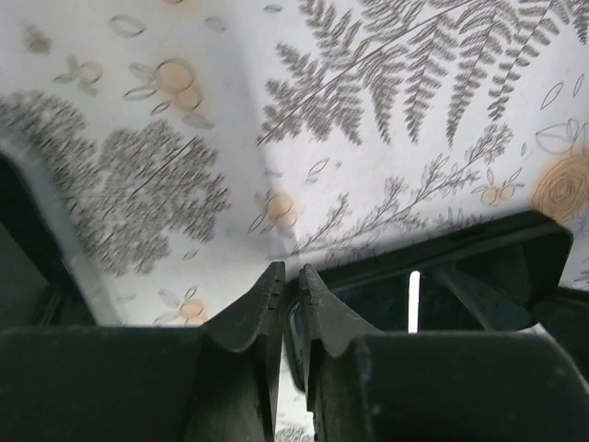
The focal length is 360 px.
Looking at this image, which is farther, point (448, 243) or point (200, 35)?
point (448, 243)

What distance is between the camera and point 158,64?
11.1 centimetres

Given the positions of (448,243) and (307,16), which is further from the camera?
(448,243)

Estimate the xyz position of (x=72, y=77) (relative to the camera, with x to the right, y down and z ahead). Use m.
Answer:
(-0.067, -0.044, 0.106)

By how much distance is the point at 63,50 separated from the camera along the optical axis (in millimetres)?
102

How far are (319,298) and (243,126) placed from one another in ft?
0.216

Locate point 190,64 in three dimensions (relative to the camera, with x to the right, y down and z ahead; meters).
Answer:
(-0.033, -0.050, 0.113)

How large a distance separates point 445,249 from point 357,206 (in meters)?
0.050

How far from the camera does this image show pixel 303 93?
12.7cm

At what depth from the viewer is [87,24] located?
0.101 metres

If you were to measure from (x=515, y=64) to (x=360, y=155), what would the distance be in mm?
73

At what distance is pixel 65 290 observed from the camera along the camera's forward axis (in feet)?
0.411

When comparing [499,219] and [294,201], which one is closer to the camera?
[294,201]

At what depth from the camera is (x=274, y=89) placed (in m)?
0.123

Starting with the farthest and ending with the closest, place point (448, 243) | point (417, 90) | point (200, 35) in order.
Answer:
point (448, 243) → point (417, 90) → point (200, 35)

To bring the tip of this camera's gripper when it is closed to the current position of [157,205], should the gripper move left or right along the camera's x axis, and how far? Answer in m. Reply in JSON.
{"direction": "left", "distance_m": 0.049}

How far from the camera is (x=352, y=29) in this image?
0.121m

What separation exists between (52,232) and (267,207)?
74mm

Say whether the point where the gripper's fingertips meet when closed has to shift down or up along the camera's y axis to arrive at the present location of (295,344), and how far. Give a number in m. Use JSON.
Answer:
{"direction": "down", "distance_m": 0.039}

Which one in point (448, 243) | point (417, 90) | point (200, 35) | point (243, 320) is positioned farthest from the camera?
point (448, 243)

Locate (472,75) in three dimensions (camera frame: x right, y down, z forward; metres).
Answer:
(0.070, -0.059, 0.141)

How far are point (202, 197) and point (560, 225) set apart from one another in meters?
0.176

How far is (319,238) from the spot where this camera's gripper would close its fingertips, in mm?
21

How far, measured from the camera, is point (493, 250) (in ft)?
0.568

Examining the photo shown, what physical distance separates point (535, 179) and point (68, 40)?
201mm

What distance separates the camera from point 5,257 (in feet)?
0.374

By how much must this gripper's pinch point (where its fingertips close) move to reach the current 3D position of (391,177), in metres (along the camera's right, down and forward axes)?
(0.043, -0.039, 0.004)
